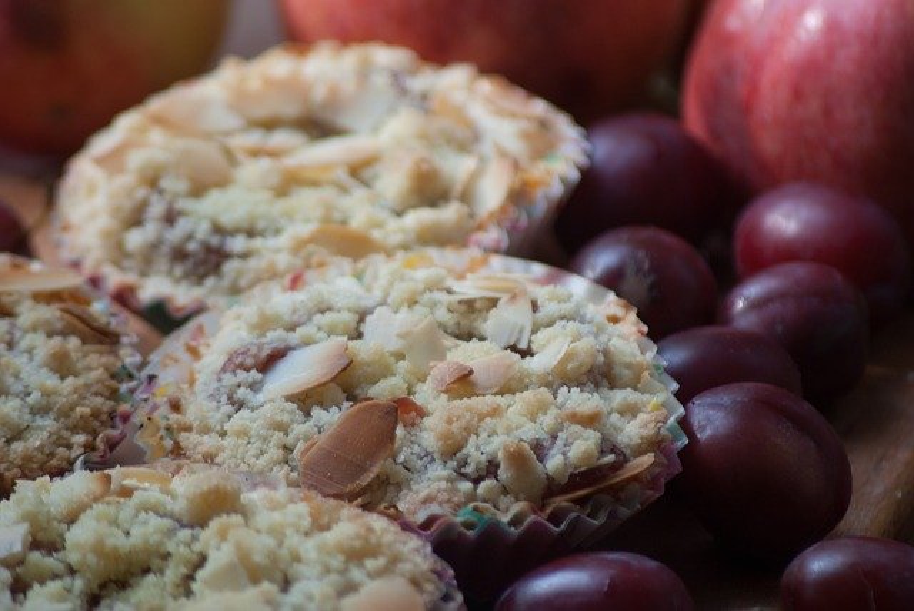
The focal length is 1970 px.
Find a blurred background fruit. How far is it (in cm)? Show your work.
Pixel: (647, 182)
Edges: (573, 193), (727, 174)
Size in the image = √((727 − 573)² + (193 − 174)²) = 155 px
True size ≈ 2.6 cm
Distance = focal length × true size ÷ size in the image = 1970 × 2.6 ÷ 155 = 33.0 cm
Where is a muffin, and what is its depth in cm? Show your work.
Pixel: (427, 391)
Edges: (144, 374), (680, 413)
Size in the image = √((680 − 144)² + (413 − 374)²) = 537 px
True size ≈ 7.0 cm
Distance = focal length × true size ÷ size in the image = 1970 × 7.0 ÷ 537 = 25.7 cm
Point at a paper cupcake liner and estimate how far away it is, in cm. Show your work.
Pixel: (487, 536)
Edges: (166, 339), (654, 497)
Size in the image = √((654 − 166)² + (497 − 339)²) = 513 px
True size ≈ 6.5 cm
Distance = focal length × true size ÷ size in the image = 1970 × 6.5 ÷ 513 = 25.0 cm
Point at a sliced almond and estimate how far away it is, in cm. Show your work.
Pixel: (607, 481)
Edges: (547, 507), (654, 460)
Size in the image = √((654 − 547)² + (507 − 460)²) = 117 px
True size ≈ 1.5 cm
Distance = focal length × true size ÷ size in the image = 1970 × 1.5 ÷ 117 = 25.3 cm
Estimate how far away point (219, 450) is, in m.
0.252
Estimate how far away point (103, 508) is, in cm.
23.2
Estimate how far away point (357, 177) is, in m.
0.324
